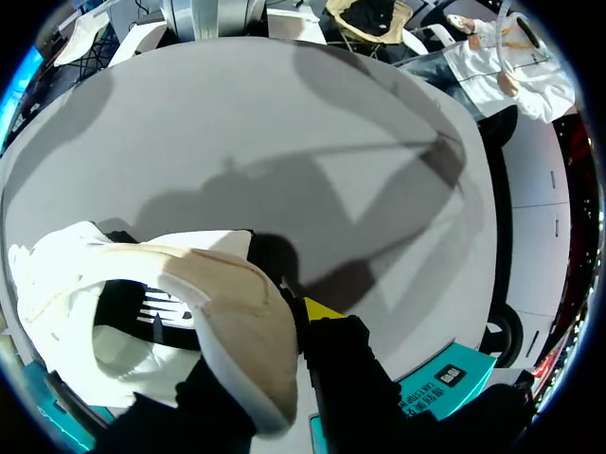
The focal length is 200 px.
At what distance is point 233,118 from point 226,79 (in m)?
0.067

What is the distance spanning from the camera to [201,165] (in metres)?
0.187

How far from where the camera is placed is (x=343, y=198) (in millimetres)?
228

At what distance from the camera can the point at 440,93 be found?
1.059 feet

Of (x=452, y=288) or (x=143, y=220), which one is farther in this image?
(x=452, y=288)

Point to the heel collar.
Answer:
(232, 317)

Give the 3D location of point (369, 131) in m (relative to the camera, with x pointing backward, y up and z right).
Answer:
(-0.245, 0.132, 0.102)

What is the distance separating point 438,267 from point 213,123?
1.297ft

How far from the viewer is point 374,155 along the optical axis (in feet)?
0.802

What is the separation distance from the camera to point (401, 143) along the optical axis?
261 mm

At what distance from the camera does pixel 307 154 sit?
0.717 ft

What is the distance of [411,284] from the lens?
0.256m

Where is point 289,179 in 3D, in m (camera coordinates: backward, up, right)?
(-0.212, 0.051, -0.008)

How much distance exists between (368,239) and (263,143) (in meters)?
0.168

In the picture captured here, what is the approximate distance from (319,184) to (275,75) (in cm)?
16.6

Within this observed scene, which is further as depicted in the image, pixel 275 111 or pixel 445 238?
pixel 445 238

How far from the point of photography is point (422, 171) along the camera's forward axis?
271 millimetres

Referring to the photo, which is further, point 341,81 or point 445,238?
point 445,238
